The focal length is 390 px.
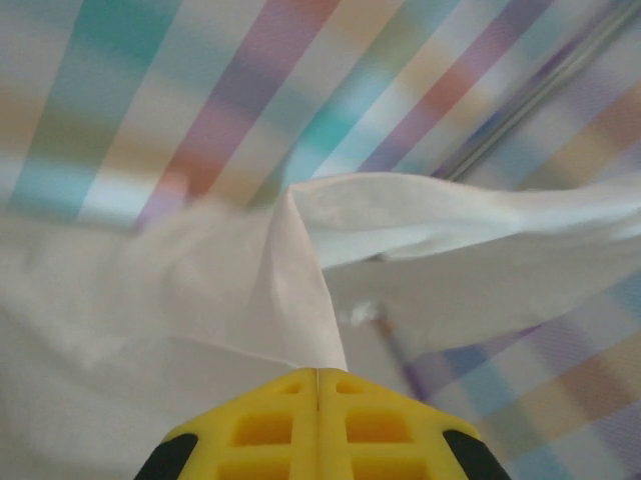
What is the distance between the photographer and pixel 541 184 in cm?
81.0

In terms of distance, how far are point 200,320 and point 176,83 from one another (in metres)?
0.345

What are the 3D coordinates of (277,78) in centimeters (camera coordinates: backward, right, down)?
(-57.6, -5.4, -24.0)

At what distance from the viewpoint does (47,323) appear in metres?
0.467

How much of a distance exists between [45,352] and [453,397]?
77.5 cm

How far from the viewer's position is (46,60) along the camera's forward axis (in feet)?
1.458

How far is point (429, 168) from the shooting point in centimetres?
90.3

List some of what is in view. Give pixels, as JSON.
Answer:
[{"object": "t-shirt", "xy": [240, 300]}]

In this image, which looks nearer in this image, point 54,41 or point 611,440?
point 54,41

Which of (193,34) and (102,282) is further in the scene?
(102,282)

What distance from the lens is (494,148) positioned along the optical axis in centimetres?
88.3

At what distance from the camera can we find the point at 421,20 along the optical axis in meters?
0.596

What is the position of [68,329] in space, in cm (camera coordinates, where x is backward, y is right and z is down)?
(-47.8, -30.2, 10.8)

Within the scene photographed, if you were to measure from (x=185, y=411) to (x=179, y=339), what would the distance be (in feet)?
0.343

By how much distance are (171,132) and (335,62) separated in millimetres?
266

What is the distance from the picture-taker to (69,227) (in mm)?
577

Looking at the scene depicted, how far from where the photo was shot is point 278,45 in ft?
1.769

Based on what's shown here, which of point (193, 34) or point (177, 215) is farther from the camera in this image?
point (177, 215)
